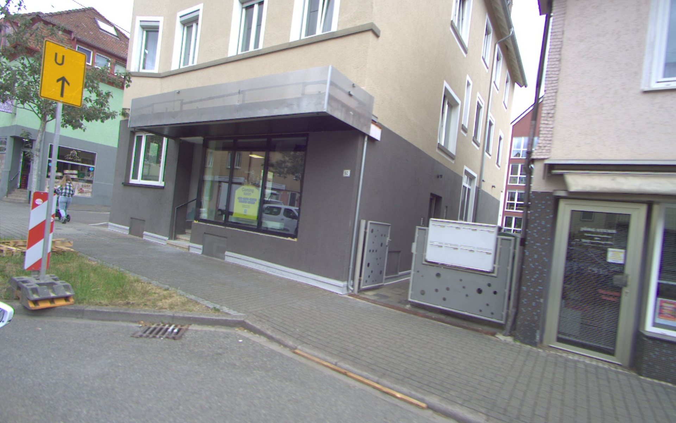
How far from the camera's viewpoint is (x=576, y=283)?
690 cm

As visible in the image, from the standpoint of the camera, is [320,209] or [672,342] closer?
[672,342]

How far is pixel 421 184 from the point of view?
30.3 ft

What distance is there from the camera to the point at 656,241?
4352mm

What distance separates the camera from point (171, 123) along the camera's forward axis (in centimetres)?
781

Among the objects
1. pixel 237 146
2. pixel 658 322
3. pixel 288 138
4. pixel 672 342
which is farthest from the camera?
pixel 237 146

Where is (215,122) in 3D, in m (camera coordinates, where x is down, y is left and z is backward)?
(-1.93, 2.53, -7.07)

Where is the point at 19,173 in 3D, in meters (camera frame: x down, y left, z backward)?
(-2.60, 18.24, -19.79)

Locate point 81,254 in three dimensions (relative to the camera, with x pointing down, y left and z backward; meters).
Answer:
(0.69, 5.55, -7.49)

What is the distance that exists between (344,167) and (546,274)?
3.74 meters

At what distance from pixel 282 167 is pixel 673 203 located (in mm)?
9793

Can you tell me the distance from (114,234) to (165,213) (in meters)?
2.34

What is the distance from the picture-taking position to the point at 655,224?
434 cm

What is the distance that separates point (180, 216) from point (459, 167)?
914cm

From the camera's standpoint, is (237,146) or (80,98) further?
(237,146)

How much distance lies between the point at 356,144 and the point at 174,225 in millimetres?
6203

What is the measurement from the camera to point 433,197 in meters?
10.8

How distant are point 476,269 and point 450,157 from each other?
6.39 m

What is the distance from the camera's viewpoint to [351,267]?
6.59 metres

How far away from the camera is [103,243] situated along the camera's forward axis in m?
9.03

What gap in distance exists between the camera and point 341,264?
21.6 feet

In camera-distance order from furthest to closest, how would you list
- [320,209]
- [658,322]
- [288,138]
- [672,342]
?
1. [288,138]
2. [320,209]
3. [658,322]
4. [672,342]

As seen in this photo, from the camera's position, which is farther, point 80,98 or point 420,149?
point 420,149
